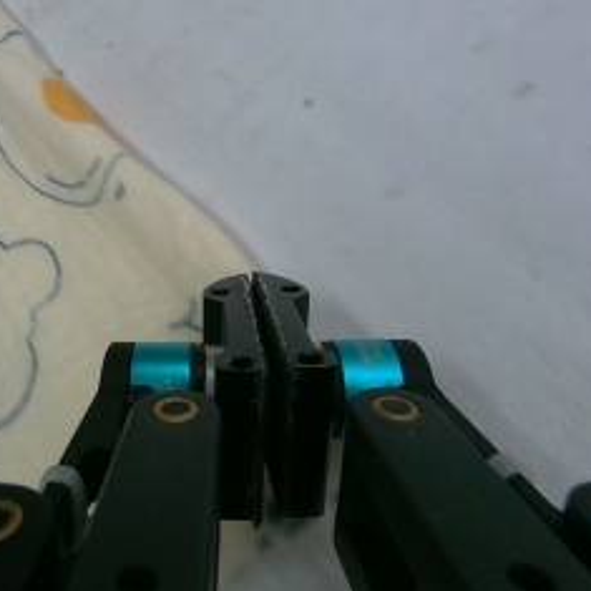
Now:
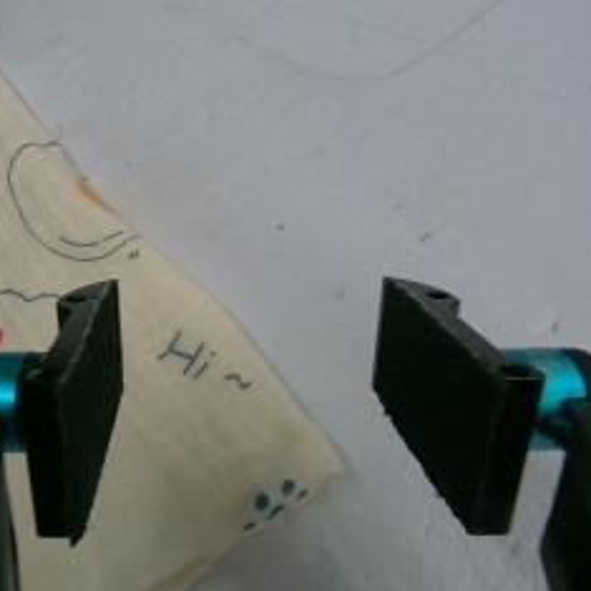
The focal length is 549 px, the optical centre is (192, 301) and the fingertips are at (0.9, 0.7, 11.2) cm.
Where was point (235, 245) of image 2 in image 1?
[248, 137]
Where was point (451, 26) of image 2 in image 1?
out of view
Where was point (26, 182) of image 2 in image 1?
[2, 108]
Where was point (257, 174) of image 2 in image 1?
[275, 33]
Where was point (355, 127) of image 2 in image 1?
out of view
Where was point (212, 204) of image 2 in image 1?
[217, 83]
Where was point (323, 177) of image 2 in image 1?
[366, 21]
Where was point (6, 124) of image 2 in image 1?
out of view
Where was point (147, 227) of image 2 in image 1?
[135, 129]
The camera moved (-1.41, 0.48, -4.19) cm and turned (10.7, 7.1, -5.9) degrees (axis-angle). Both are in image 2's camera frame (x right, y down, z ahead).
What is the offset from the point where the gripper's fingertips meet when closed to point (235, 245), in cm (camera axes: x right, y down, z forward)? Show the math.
In image 1: (248, 137)
Lens distortion: small
Without the rotation = (248, 137) rotated by (-10.7, -7.1, 5.9) degrees = (190, 247)
Shift in x = 190 − 235 = -45 px
Pixels from centre = 190 − 192 = -2 px
Depth = (focal length × move right − pixels from centre × move ahead) ÷ shift = (549 × (-1.41) − (-2) × (-4.19)) ÷ (-45) = (-774.09 − 8.38) ÷ (-45) = -782.47 ÷ (-45) = 17.4 cm
Right of the camera = (x − centre x) × depth ÷ focal length = (235 − 192) × 17.4 ÷ 549 = 1.4 cm
Down from the camera = (y − centre y) × depth ÷ focal length = (245 − 301) × 17.4 ÷ 549 = -1.8 cm
Offset = (right, down, depth) − fingertips = (1.4, -1.8, 17.4) − (0.9, 0.7, 11.2) = (0.5, -2.5, 6.2) cm
Is that point where the fingertips would close? no
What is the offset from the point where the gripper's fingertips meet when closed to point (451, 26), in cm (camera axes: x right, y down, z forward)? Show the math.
In image 1: out of view, so can't triangulate
Estimated depth ≈ 21.6 cm
Right of the camera = (x − centre x) × depth ÷ focal length = (451 − 192) × 21.6 ÷ 549 = 10.2 cm
Down from the camera = (y − centre y) × depth ÷ focal length = (26 − 301) × 21.6 ÷ 549 = -10.8 cm
Offset = (right, down, depth) − fingertips = (10.2, -10.8, 21.6) − (0.9, 0.7, 11.2) = (9.3, -11.5, 10.4) cm
Is that point where the fingertips would close? no
